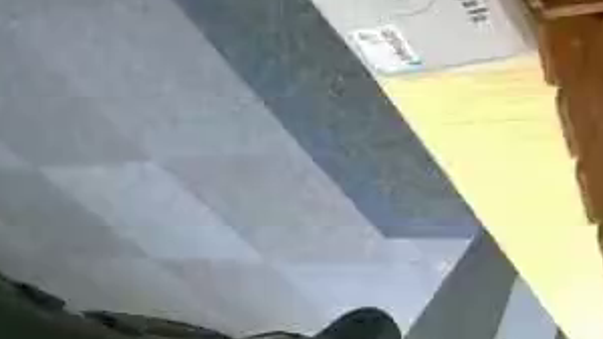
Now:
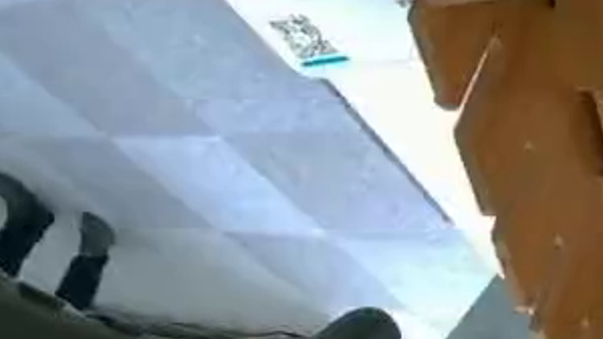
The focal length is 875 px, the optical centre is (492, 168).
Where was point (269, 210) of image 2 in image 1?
[205, 233]
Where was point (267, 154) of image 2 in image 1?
[205, 176]
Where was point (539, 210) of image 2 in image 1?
[600, 158]
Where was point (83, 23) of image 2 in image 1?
[17, 50]
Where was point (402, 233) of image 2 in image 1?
[340, 250]
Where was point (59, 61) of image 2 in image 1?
out of view
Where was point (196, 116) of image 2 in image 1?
[132, 140]
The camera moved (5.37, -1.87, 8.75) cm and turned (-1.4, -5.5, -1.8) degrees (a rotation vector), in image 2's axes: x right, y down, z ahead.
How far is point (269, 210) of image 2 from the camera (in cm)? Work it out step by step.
In image 1: (205, 233)
Lens distortion: small
Without the rotation = (205, 233) rotated by (1.4, 5.5, 1.8) degrees = (294, 203)
Parallax in x = 294 - 269 = 25 px
Pixels from centre = 294 - 492 = -198 px
Depth = (focal length * move right - pixels from centre * move ahead) / parallax = (875 * 5.37 - (-198) * 8.75) / 25 = (4698.75 - (-1732.5)) / 25 = 6431.25 / 25 = 257.2 cm
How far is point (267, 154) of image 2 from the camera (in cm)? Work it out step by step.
In image 1: (205, 176)
Lens distortion: small
Without the rotation = (205, 176) rotated by (1.4, 5.5, 1.8) degrees = (296, 147)
Parallax in x = 296 - 267 = 29 px
Pixels from centre = 296 - 492 = -196 px
Depth = (focal length * move right - pixels from centre * move ahead) / parallax = (875 * 5.37 - (-196) * 8.75) / 29 = (4698.75 - (-1715)) / 29 = 6413.75 / 29 = 221.2 cm
